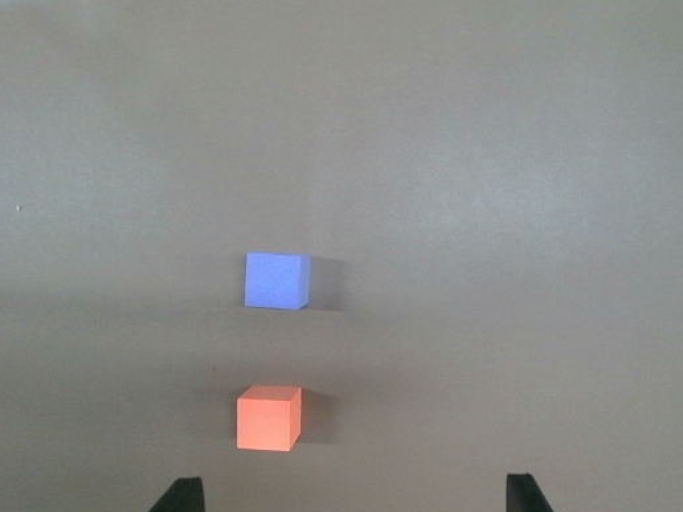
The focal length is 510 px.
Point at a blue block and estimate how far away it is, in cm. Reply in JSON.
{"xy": [275, 277], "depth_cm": 56.6}
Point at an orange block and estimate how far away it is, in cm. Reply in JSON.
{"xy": [268, 409], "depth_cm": 58.6}
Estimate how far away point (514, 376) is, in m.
0.624
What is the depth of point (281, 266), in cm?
56.4
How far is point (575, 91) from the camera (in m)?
0.584
